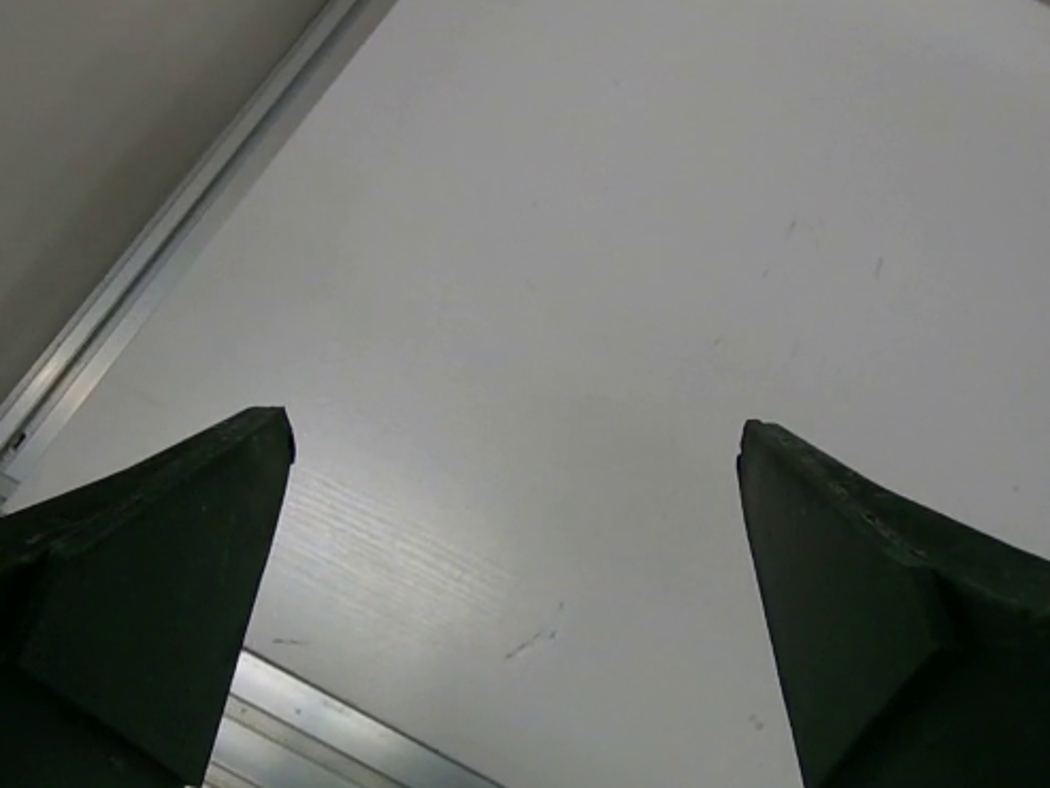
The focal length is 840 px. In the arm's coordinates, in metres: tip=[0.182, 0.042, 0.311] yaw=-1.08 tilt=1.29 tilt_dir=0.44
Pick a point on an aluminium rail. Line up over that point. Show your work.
Aluminium rail: at (222, 184)
Spot straight below the gripper: (416, 604)
Error right in the image ≈ -0.136 m
Error up in the image ≈ 0.246 m
Image right, in the arm's axes = (cos(yaw), sin(yaw)) = (cos(-1.08), sin(-1.08)) = (0.471, -0.882)
Image up, in the arm's axes = (-sin(yaw), cos(yaw)) = (0.882, 0.471)
Move = error right × image right + error up × image up = -0.136 × (0.471, -0.882) + 0.246 × (0.882, 0.471) = (0.153, 0.236) m
New position = tip + move = (0.182, 0.042) + (0.153, 0.236) = (0.335, 0.278) m
Length of the move = √(0.153² + 0.236²) = 0.281 m
Already lined up (within 0.02 m)? 0.281 ≥ 0.02, so no
